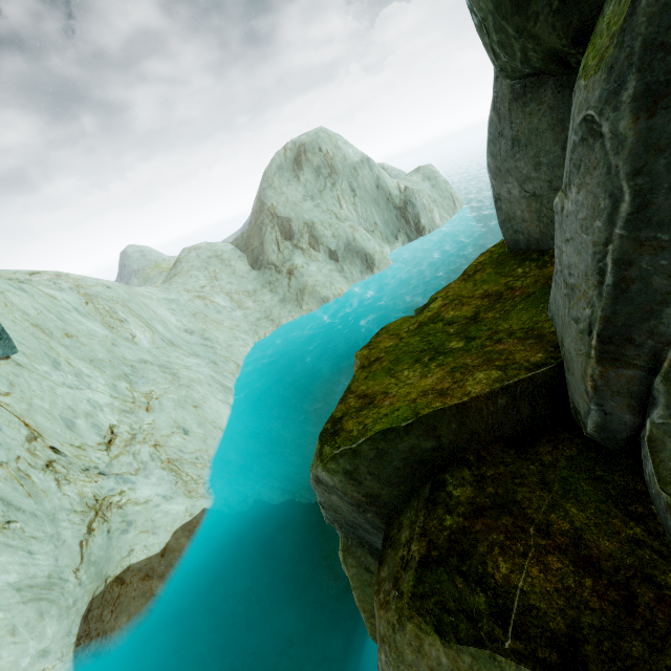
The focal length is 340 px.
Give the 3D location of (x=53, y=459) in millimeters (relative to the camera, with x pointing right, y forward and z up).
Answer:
(-9780, 11656, -4316)

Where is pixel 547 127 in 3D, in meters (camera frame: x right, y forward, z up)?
(2.95, 4.66, 2.89)

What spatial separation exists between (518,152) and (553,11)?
8.62ft

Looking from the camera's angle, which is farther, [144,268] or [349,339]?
[144,268]

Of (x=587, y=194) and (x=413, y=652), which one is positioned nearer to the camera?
(x=587, y=194)

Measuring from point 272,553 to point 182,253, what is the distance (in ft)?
92.2

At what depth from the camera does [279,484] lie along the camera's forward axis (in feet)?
52.4

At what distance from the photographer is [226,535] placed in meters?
12.6

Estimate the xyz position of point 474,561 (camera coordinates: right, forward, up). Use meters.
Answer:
(1.23, 2.97, -2.00)

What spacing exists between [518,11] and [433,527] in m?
5.04

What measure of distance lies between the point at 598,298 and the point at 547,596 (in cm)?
232

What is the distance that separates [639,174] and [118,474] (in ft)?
52.3

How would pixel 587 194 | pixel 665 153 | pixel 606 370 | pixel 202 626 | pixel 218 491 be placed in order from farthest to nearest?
pixel 218 491 > pixel 202 626 > pixel 606 370 > pixel 587 194 > pixel 665 153

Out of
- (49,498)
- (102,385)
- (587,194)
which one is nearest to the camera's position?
(587,194)

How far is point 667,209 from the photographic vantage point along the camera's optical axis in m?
2.00

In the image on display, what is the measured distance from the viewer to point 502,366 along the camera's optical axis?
386 centimetres

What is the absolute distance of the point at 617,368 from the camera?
2568 millimetres

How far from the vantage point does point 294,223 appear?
103ft

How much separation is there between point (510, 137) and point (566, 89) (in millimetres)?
1179

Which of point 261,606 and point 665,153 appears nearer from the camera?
point 665,153

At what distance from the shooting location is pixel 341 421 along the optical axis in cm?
440

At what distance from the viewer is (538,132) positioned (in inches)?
191

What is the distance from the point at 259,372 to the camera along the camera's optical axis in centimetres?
2352
